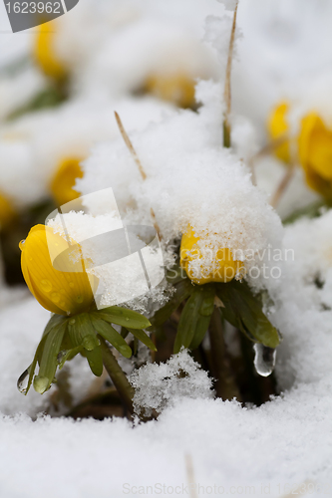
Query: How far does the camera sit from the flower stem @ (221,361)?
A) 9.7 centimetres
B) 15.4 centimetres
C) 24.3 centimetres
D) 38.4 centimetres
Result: B
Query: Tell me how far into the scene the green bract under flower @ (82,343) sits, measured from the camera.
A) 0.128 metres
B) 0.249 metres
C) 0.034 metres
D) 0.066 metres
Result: A
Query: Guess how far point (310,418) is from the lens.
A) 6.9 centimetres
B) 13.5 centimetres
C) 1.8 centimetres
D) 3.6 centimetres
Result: B
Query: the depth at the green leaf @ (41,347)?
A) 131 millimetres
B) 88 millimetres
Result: A
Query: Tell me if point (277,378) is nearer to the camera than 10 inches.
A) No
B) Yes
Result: B
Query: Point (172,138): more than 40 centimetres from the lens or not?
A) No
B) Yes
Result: A
